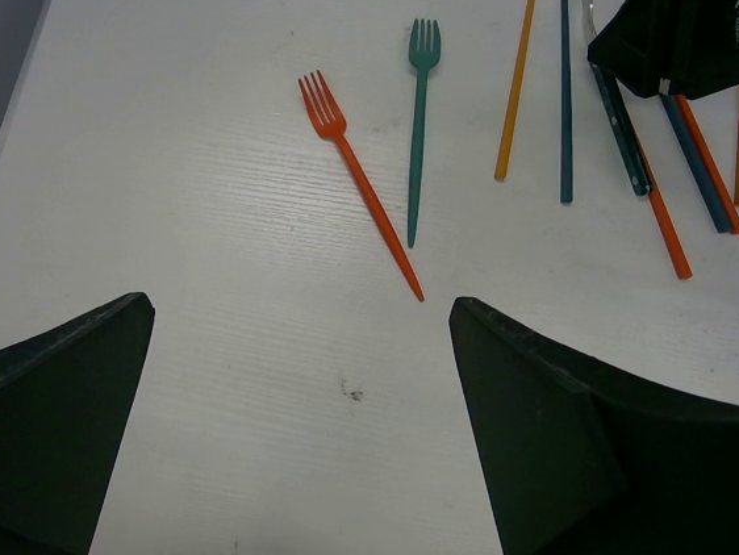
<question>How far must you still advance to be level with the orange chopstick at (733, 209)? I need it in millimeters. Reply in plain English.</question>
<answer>The orange chopstick at (733, 209) lies ahead of the gripper tips, along the gripper axis, by 160 mm.</answer>
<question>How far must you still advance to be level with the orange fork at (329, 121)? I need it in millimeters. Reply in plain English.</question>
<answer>The orange fork at (329, 121) lies ahead of the gripper tips, along the gripper axis, by 221 mm.</answer>
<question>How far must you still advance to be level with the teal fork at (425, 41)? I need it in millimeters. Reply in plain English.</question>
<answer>The teal fork at (425, 41) lies ahead of the gripper tips, along the gripper axis, by 273 mm.</answer>
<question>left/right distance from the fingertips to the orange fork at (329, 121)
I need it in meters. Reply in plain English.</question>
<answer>The side-to-side move that centers the gripper on the orange fork at (329, 121) is 0.011 m right.</answer>
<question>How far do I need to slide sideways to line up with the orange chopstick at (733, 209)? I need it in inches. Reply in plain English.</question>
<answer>The arm's lateral step to align the jaws with the orange chopstick at (733, 209) is 11.3 in right.</answer>
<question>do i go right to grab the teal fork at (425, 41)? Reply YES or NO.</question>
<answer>YES</answer>
